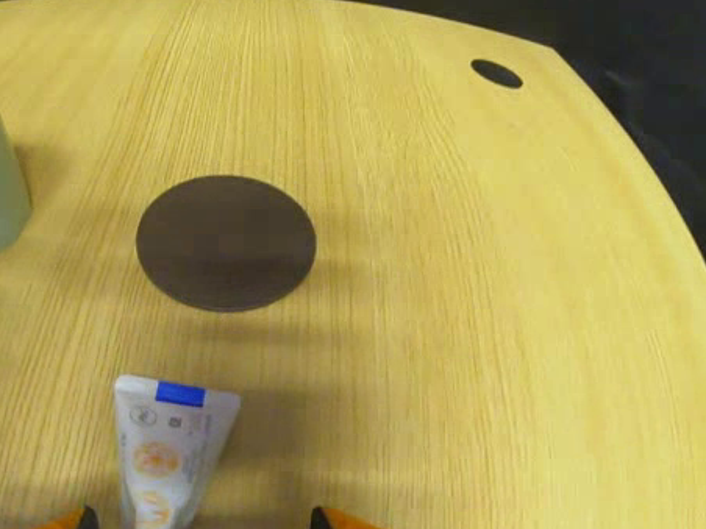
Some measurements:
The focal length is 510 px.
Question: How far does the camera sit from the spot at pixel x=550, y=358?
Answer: 24.3 centimetres.

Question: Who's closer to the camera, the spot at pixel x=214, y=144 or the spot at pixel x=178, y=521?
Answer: The spot at pixel x=178, y=521.

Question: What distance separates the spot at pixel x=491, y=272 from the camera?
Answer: 27.0 centimetres.

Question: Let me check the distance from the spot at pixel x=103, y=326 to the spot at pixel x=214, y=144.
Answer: 15.1 centimetres.

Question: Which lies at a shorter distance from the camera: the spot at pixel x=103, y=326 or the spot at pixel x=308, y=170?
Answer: The spot at pixel x=103, y=326.

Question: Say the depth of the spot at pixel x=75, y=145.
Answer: 26.9 centimetres.

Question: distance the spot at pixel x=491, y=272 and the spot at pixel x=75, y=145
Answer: 25.8 centimetres.

